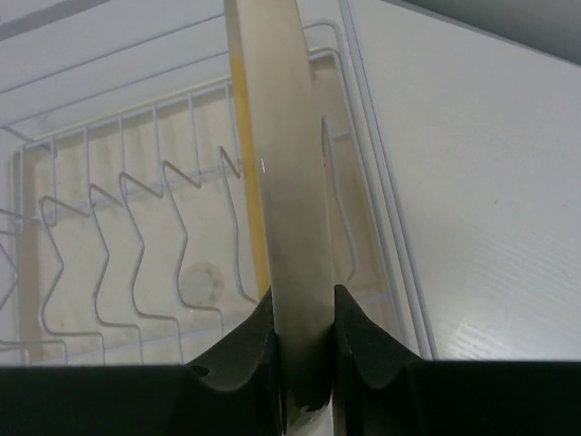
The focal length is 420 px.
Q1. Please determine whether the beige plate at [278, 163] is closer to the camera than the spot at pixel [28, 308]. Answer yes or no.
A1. yes

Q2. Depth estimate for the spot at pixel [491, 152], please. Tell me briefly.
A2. Estimated at 285 millimetres.

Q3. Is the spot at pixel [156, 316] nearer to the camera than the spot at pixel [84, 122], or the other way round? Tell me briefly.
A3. The spot at pixel [156, 316], by the look of it.

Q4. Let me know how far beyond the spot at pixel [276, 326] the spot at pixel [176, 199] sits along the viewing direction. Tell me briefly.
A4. Around 231 millimetres deeper.

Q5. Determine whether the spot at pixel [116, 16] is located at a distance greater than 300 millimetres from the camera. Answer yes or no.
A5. yes

